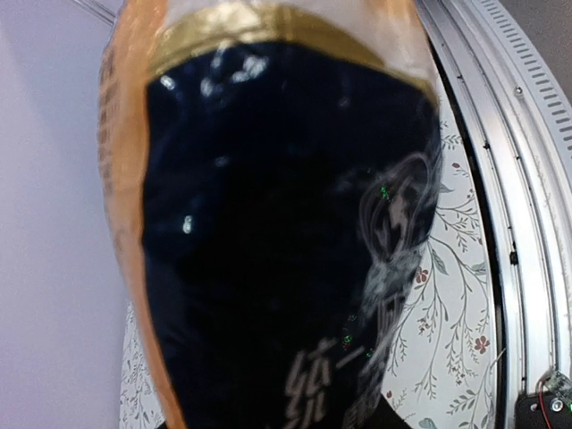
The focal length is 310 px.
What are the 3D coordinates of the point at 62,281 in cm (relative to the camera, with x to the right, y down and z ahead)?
(-48.9, 15.5, 53.9)

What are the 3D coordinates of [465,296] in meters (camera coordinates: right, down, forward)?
(0.167, 0.078, 0.238)

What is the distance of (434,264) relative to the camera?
26.8cm

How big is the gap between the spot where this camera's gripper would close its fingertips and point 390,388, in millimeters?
222

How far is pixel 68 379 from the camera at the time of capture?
48.1 centimetres

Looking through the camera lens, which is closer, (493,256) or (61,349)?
(493,256)

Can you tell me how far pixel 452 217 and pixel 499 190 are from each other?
0.056 m

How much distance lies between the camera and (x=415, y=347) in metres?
0.251

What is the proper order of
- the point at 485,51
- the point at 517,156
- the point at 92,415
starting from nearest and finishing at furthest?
1. the point at 517,156
2. the point at 485,51
3. the point at 92,415

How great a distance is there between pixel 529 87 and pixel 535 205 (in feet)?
0.465

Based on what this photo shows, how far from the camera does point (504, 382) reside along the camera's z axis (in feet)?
0.609

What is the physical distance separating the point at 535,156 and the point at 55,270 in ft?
2.724

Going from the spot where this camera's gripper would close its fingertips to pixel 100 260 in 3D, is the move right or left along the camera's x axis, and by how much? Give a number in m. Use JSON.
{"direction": "left", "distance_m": 0.432}

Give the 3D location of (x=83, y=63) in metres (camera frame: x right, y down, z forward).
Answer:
(-0.559, -0.413, 0.657)

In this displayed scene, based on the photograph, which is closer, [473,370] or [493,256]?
[473,370]

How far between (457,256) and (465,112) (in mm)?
165

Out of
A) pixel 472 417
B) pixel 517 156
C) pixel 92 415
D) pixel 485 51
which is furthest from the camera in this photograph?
pixel 92 415

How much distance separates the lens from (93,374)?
53.2 cm

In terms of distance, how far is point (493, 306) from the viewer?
218mm

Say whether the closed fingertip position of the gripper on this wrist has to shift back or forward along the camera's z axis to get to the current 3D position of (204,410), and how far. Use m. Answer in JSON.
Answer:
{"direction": "back", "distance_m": 0.057}

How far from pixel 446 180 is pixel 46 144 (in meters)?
0.789

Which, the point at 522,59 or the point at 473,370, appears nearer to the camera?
the point at 473,370

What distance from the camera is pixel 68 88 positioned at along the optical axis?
2.021 feet

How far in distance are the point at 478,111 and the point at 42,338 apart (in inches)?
33.23

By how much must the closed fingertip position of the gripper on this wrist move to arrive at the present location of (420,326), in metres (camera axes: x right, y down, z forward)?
(0.130, 0.058, 0.161)

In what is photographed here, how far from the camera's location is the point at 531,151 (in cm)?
23.1

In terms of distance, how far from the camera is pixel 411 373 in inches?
9.54
